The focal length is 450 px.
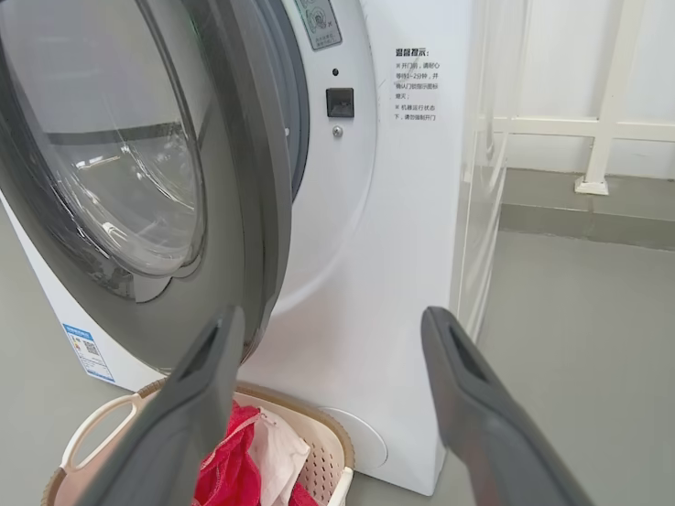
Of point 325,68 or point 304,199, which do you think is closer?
point 325,68

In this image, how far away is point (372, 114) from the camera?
332 mm

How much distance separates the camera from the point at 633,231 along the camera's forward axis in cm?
100.4

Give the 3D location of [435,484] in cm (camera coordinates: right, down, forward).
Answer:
(10.4, 25.1, 49.1)

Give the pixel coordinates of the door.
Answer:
[99,145]

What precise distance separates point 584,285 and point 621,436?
0.363m

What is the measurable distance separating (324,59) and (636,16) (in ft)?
2.898

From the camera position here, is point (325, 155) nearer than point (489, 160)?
Yes

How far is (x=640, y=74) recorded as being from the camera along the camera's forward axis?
1004mm

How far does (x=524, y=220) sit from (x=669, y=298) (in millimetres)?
320

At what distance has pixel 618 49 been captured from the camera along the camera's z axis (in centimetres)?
92.5

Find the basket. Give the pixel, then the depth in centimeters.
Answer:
(335, 457), 45.5 centimeters

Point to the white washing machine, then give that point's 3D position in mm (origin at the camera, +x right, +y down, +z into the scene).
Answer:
(392, 238), at (42, -12, 359)

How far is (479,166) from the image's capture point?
1.212 ft

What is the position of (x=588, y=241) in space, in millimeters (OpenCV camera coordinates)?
(560, -27, 1029)

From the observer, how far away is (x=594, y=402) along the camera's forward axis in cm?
64.7

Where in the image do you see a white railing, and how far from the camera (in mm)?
(610, 127), 995 mm

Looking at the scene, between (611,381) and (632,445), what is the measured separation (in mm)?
115

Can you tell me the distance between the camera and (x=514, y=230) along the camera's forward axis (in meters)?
1.075

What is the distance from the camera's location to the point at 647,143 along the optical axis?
110.0 cm

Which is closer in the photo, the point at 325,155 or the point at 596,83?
the point at 325,155
